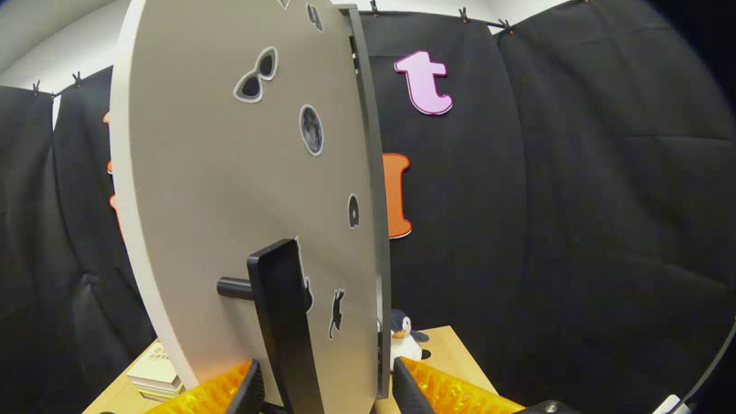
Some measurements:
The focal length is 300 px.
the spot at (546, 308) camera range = 0.849 metres
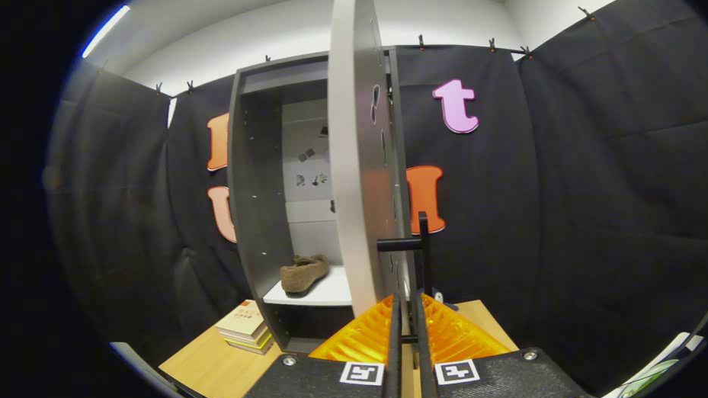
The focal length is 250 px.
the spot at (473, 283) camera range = 0.879 metres
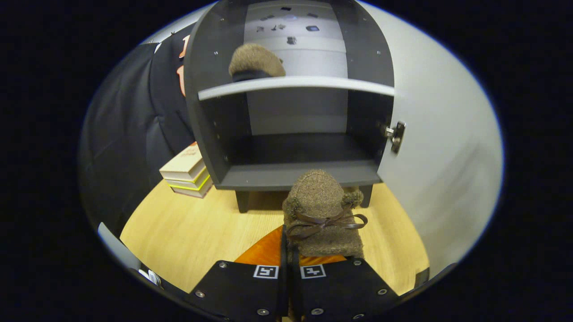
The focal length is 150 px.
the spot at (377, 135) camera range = 0.262 metres
